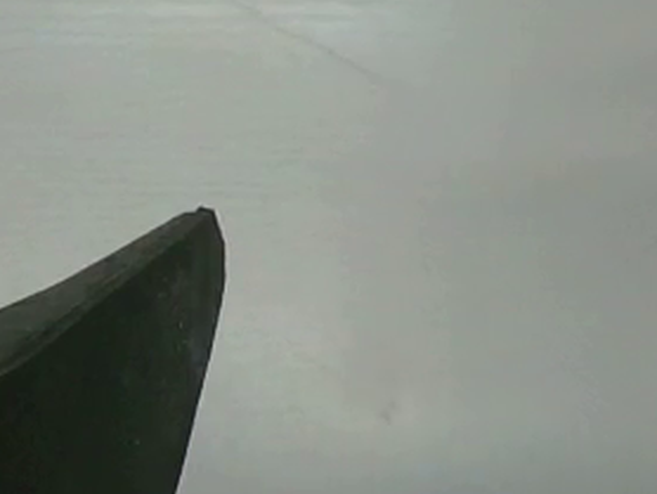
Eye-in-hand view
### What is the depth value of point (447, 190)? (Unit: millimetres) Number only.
309

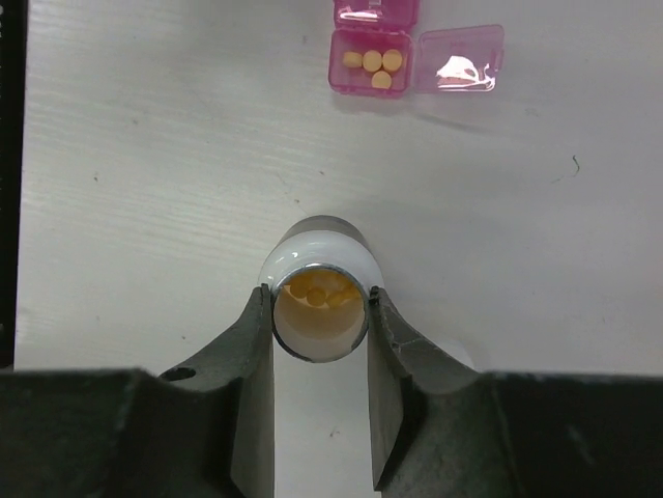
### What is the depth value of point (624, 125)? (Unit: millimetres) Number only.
211

